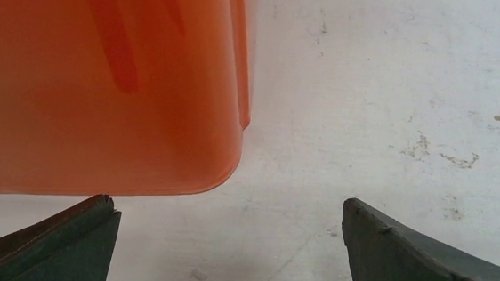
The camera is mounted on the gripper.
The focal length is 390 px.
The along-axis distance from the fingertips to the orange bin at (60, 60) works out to 0.8 inches.
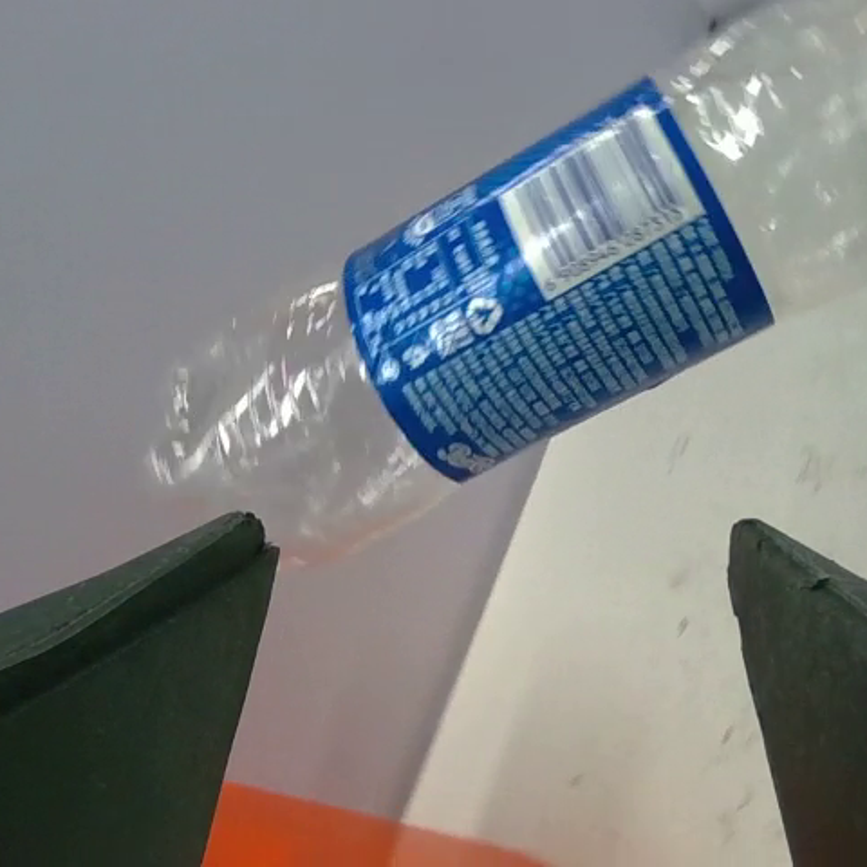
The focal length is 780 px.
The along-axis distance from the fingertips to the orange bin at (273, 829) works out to 1.2 inches.
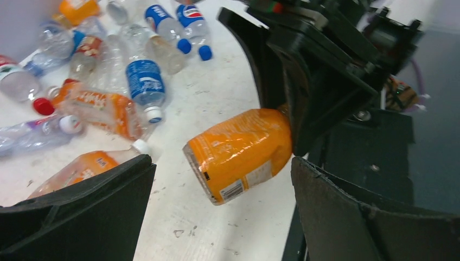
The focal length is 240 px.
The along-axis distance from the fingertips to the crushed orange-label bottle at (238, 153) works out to 0.9 inches.
